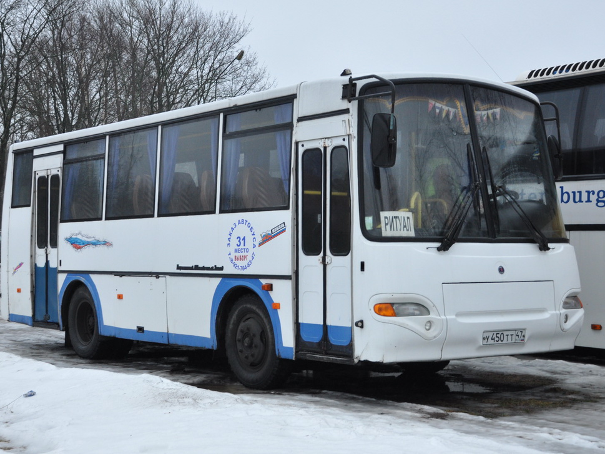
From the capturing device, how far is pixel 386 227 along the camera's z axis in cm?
826

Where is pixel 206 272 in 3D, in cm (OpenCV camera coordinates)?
(-110, 52, 1048)

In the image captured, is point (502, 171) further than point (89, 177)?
No

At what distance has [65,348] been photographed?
14.5 meters

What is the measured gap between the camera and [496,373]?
10828mm

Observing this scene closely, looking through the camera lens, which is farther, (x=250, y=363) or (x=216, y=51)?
(x=216, y=51)

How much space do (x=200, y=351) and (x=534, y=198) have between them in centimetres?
641

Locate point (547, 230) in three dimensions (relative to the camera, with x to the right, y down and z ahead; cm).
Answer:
(245, 3, 910)

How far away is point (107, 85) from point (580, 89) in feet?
102

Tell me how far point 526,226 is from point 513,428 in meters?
2.38

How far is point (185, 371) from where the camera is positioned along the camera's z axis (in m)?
11.5

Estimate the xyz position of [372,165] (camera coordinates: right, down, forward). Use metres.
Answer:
(0.64, -0.56, 8.32)

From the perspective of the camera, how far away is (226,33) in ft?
136

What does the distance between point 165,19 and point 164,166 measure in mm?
30281

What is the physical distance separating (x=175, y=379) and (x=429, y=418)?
3874 mm

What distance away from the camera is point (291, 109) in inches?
373

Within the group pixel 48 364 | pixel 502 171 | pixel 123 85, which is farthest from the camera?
pixel 123 85

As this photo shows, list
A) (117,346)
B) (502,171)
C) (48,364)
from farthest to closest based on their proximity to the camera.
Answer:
1. (117,346)
2. (48,364)
3. (502,171)

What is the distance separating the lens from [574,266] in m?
9.21

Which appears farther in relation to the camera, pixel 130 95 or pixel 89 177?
pixel 130 95

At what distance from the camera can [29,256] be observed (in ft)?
46.4

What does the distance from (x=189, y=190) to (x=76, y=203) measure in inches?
122

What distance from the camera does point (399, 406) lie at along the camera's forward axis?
8412 mm
